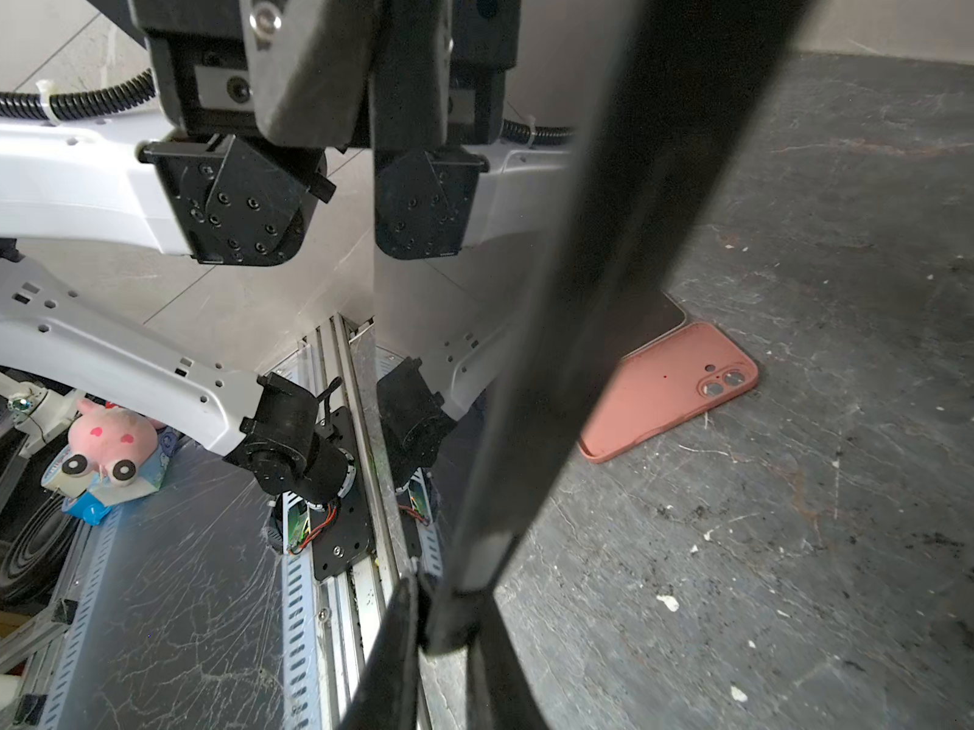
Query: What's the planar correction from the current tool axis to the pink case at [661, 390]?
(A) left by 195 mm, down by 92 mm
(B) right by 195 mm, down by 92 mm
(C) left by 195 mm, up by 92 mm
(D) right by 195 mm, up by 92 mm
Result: B
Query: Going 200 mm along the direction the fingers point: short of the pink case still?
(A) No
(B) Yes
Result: B
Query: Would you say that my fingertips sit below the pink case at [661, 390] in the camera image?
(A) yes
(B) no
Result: A
